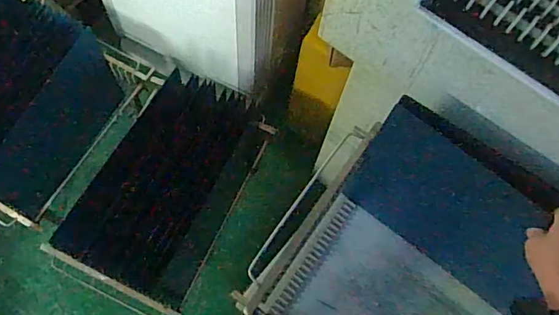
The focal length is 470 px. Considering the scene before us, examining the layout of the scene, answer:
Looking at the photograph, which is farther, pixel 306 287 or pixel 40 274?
pixel 40 274

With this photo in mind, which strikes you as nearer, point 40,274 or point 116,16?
point 40,274

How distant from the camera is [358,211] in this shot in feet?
3.733

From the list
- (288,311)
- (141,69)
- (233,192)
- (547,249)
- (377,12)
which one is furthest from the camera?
(141,69)

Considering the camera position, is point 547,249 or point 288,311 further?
point 288,311

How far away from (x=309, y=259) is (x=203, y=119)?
2.017ft

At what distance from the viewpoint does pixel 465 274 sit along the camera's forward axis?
3.470 ft

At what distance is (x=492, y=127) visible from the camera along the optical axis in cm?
79.8

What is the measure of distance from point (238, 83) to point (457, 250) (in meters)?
0.921

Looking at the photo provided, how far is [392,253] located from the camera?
111.9 cm

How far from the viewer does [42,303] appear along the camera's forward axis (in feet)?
4.930

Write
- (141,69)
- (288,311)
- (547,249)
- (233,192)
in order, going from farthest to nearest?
(141,69), (233,192), (288,311), (547,249)

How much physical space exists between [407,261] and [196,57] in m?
0.990

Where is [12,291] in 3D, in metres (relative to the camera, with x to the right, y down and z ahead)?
(-0.876, 0.438, 1.515)

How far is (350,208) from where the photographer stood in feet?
3.721

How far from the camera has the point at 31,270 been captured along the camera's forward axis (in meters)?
1.521

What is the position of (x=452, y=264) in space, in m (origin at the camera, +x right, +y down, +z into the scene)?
(0.386, 0.238, 1.080)

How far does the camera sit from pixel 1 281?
5.015ft

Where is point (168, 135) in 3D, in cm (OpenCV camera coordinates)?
(-35.4, -6.9, 149.7)

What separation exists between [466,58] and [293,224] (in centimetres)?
39.9

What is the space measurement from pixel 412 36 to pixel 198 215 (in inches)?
37.42

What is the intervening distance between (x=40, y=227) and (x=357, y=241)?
101.8 cm

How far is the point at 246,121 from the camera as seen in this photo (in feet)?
4.764
